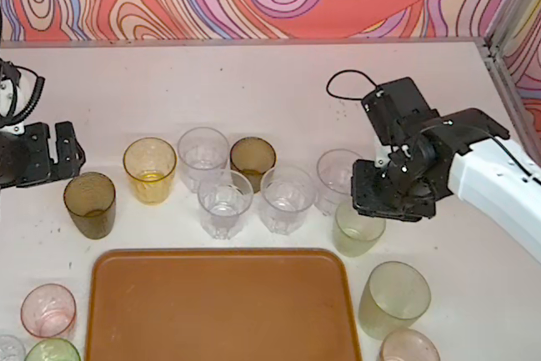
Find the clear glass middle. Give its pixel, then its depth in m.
(288, 193), 0.969 m
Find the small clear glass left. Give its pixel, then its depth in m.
(1, 358), 0.816 m
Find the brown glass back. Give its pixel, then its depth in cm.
(254, 157), 99.3 cm
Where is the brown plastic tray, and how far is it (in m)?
(188, 348), 0.855 m
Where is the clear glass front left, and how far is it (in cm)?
(223, 195), 97.8 cm
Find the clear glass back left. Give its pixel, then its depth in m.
(202, 152), 1.039 m
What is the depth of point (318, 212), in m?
0.992
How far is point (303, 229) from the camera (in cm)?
96.8
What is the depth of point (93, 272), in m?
0.916
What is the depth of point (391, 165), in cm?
71.4
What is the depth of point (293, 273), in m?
0.923
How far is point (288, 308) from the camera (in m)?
0.894
